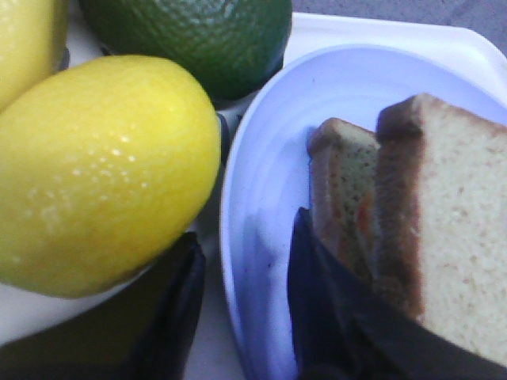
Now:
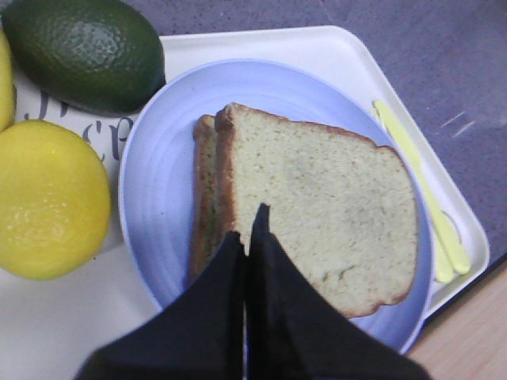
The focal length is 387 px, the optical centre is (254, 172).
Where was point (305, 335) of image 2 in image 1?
on the gripper
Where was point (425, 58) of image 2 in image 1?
out of view
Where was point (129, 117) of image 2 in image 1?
[225, 113]
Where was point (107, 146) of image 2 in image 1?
hidden
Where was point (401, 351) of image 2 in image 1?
out of view
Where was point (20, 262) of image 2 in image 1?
hidden
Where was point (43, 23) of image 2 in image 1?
out of view
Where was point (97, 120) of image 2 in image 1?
hidden
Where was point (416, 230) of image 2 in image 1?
out of view
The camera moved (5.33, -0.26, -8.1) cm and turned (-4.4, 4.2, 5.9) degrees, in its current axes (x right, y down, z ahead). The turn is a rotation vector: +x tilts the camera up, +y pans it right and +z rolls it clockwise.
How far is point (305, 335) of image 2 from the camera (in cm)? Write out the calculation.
Same point in image 1: it moves with the camera, so can't triangulate
Depth by eye: about 6.7 cm
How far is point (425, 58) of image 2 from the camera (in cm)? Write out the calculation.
Same point in image 1: out of view, so can't triangulate
Depth by eye: about 48.8 cm
